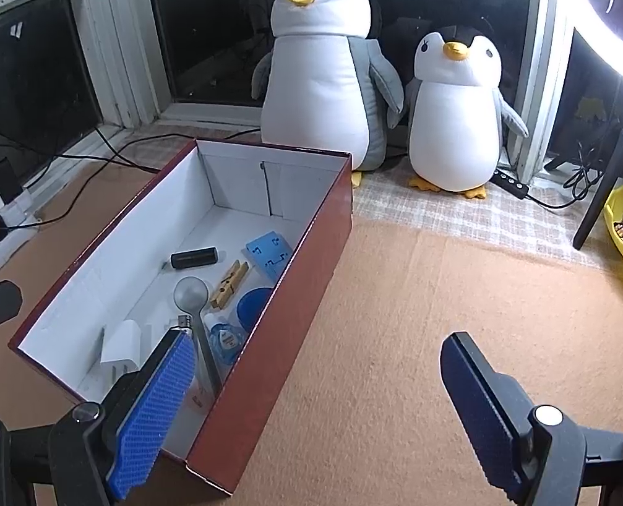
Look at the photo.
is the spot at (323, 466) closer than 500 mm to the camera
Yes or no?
yes

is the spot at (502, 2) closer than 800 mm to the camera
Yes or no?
yes

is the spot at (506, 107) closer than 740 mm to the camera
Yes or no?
yes

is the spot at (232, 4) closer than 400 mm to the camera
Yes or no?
no

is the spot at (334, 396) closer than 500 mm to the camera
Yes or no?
yes

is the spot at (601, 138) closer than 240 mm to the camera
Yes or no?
no

